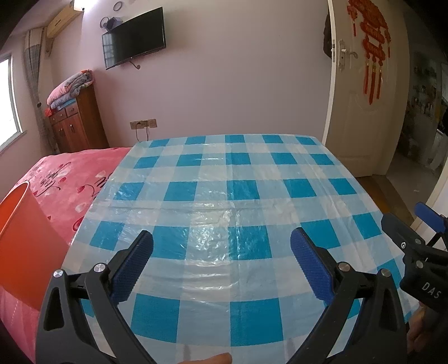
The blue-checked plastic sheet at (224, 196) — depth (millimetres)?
~300 mm
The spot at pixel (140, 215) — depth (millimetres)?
~265 mm
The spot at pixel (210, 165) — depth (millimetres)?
~382 mm
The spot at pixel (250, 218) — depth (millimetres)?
~258 mm
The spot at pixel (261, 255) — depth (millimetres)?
~208 mm
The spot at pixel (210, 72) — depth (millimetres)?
~1218 mm
